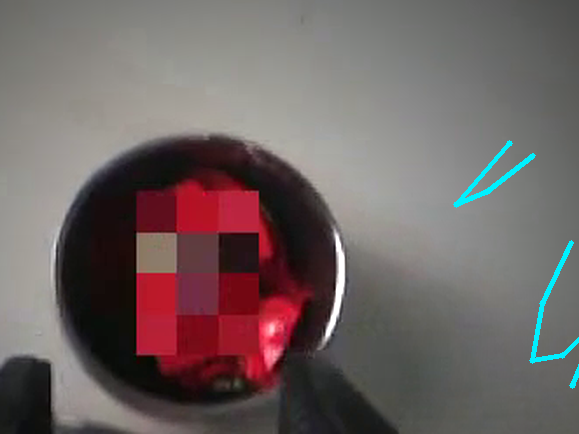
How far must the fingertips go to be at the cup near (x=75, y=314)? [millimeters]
79 mm

